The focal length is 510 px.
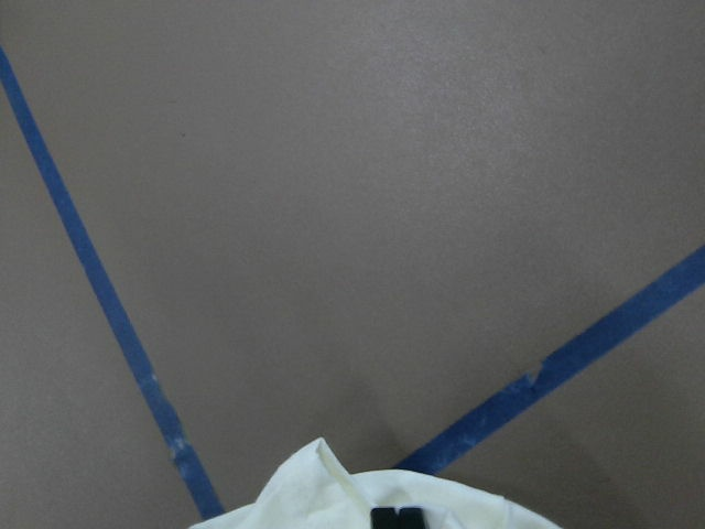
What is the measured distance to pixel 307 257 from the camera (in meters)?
0.219

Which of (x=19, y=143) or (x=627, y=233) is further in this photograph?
(x=19, y=143)

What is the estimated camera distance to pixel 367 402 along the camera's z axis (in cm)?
19.6

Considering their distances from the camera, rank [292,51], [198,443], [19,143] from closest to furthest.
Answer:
[198,443] → [292,51] → [19,143]

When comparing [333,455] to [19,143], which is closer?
[333,455]

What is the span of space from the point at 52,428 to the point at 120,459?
43 millimetres

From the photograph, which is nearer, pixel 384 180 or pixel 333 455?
pixel 333 455

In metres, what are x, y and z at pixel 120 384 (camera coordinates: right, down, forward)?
(-0.107, 0.056, 0.234)

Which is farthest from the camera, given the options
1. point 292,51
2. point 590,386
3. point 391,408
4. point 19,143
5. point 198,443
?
point 19,143

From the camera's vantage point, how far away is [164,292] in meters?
0.238

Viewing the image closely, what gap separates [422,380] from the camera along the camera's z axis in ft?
0.627

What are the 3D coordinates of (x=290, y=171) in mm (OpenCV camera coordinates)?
(-29, -42, 232)

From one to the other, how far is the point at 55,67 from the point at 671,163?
0.321 meters

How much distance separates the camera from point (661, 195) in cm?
17.9

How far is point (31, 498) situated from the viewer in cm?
23.5

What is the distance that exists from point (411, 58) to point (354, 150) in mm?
48

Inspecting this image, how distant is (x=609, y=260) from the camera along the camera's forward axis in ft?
0.590

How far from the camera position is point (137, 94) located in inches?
10.74

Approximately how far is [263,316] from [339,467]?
0.072 meters

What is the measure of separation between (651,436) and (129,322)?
218 mm

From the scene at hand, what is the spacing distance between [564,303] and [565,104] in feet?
0.258

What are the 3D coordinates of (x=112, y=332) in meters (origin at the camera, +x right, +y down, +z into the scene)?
(-0.115, 0.033, 0.242)

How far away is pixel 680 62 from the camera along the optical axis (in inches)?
7.43
